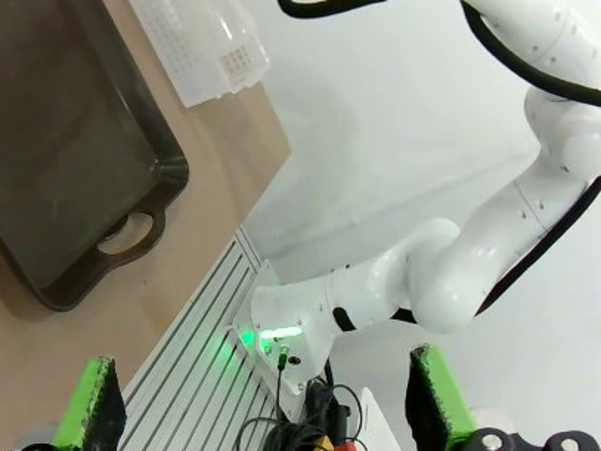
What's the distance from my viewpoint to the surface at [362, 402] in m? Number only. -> 1.24
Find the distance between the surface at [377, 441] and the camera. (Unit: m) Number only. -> 1.26
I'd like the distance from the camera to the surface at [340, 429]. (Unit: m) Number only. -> 1.06
